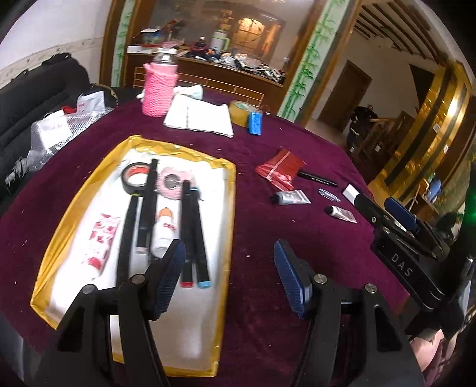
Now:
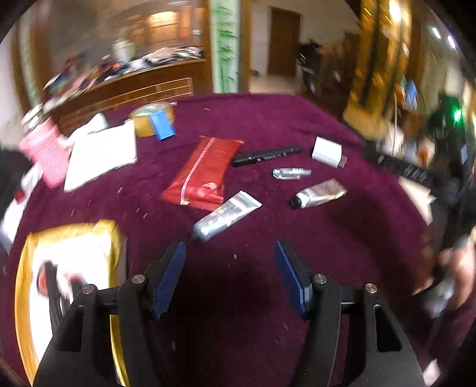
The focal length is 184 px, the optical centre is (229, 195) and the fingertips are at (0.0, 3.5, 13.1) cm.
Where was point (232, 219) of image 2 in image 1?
[296, 201]
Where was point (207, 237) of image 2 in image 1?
[283, 202]
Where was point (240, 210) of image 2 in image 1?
[301, 198]
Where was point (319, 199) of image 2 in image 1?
[342, 216]
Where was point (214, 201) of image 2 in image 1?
[287, 186]
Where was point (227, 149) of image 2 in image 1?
[298, 163]
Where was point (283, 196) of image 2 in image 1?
[322, 205]
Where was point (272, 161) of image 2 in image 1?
[320, 183]
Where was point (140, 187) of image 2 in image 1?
[235, 155]
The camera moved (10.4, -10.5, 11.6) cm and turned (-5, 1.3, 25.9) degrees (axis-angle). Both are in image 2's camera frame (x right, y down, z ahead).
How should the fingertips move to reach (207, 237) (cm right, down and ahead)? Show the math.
Same point in image 1: (283, 202)
Lens distortion: small
Corrected for the turn = (283, 202) rotated by (5, -1.3, -25.9) degrees = (273, 163)
Shift in y = 163 − 237 = -74 px
Pixels from centre = 163 − 195 = -32 px
Depth = (focal length × move down − pixels from centre × move ahead) ÷ shift = (184 × (-10.5) − (-32) × 11.6) ÷ (-74) = (-1932 − (-371.2)) ÷ (-74) = -1560.8 ÷ (-74) = 21.1 cm
Right of the camera = (x − centre x) × depth ÷ focal length = (207 − 229) × 21.1 ÷ 184 = -2.5 cm
Down from the camera = (y − centre y) × depth ÷ focal length = (237 − 195) × 21.1 ÷ 184 = 4.8 cm
Offset = (right, down, depth) − fingertips = (-2.5, 4.8, 21.1) − (0.0, 3.5, 13.1) = (-2.5, 1.3, 8.0) cm
Is that point where the fingertips would close? no
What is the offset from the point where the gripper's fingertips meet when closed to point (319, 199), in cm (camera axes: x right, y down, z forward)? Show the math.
Same point in image 1: (342, 216)
Lens distortion: too large to triangulate
Estimated depth ≈ 24.1 cm
Right of the camera ≈ 13.0 cm
Down from the camera ≈ 0.6 cm
Offset = (right, down, depth) − fingertips = (13.0, 0.6, 24.1) − (0.0, 3.5, 13.1) = (13.0, -2.9, 11.0) cm
Is that point where the fingertips would close? no
